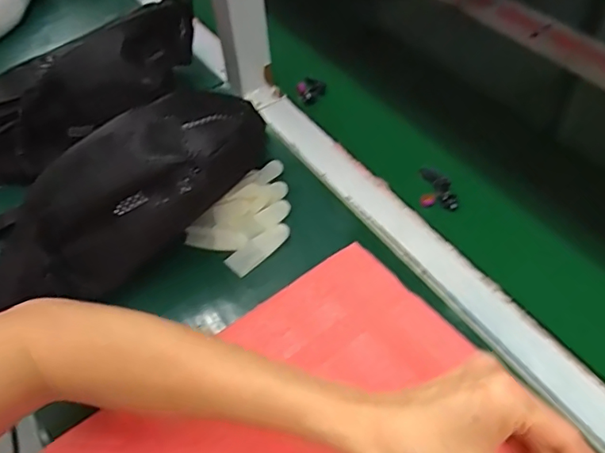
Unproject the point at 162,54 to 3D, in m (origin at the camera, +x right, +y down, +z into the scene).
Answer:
(-0.154, -0.191, 0.597)

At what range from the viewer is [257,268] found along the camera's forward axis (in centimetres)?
45.7

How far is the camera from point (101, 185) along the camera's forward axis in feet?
1.339

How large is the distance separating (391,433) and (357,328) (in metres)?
0.140

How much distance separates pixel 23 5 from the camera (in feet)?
2.660

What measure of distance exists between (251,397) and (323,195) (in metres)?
0.258

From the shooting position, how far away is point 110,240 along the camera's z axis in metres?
0.423

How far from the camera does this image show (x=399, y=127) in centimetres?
60.7

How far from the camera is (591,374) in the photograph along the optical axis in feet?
1.202

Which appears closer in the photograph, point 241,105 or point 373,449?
point 373,449

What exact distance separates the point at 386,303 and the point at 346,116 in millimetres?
274

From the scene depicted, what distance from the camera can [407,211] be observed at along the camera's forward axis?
18.95 inches

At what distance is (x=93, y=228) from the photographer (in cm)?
41.0

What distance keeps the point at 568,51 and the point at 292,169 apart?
387 mm

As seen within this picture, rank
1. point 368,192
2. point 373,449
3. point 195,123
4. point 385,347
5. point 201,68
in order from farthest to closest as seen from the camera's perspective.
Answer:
point 201,68 > point 368,192 > point 195,123 > point 385,347 > point 373,449

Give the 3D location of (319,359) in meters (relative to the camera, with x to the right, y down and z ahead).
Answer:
(0.012, 0.096, 0.385)

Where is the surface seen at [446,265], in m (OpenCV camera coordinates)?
(0.120, 0.033, 0.437)

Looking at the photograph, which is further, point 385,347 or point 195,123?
point 195,123

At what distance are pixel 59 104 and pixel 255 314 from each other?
0.297 metres

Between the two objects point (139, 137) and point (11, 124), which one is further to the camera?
point (11, 124)

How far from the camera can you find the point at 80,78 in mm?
528

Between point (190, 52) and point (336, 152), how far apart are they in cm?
22.9

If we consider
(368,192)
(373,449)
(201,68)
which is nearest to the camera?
(373,449)
